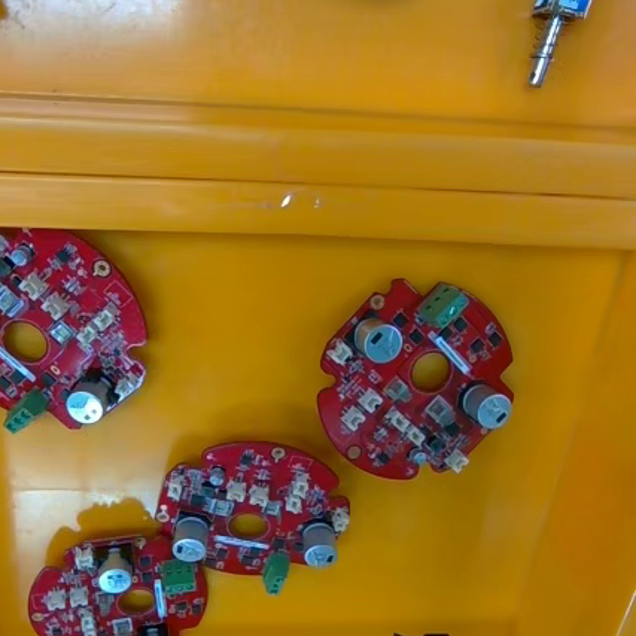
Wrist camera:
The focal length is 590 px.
**If this photo were flipped horizontally, which side would the green connector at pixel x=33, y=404 be on, right or left?**
right

**Pushing the green connector rightward: does that bring it nearer the image centre?**
yes

